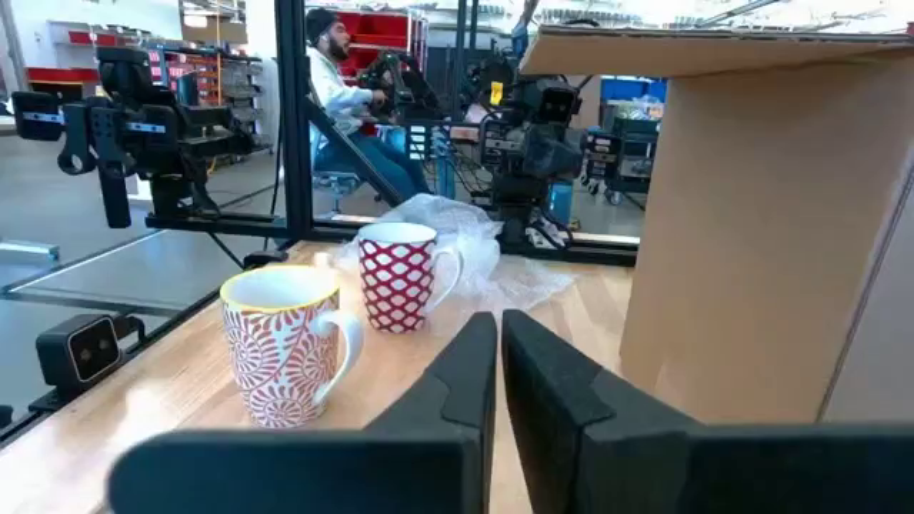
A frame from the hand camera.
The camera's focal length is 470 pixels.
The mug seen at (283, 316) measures 9.3 cm across.
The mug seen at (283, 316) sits 31.5 cm from the camera.
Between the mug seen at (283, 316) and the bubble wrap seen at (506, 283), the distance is 37.0 cm.
